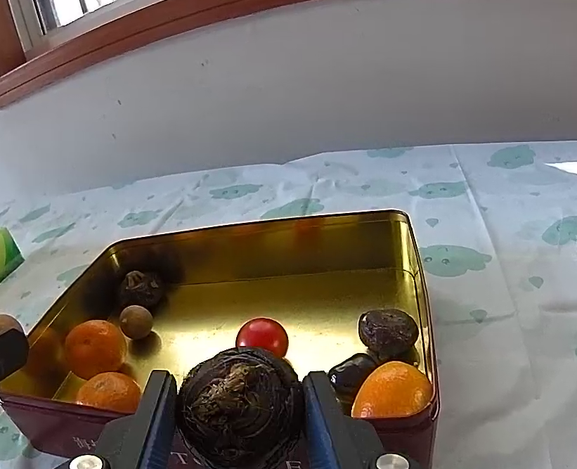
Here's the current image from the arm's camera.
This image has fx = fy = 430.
**distance camera the spot at pixel column 150, row 91
(A) 151.5 centimetres
(B) 317.3 centimetres
(C) 72.3 centimetres**
C

**What is the depth value of the spot at pixel column 144, row 370?
(A) 13.9 centimetres
(B) 7.4 centimetres
(C) 26.2 centimetres**
C

**What's the distance to the spot at pixel column 422, row 29 from the camera position?
(A) 56.6 centimetres
(B) 124.3 centimetres**
A

**What's the depth to the spot at pixel column 144, row 261?
(A) 33.9 centimetres
(B) 16.2 centimetres
(C) 71.1 centimetres
(D) 7.7 centimetres**
A

**Is the spot at pixel column 327, row 229 at less than 50 centimetres from the camera?
(A) Yes
(B) No**
A

**Is the spot at pixel column 49, row 213 more distant from the camera than 30 centimetres?
(A) No
(B) Yes**
B

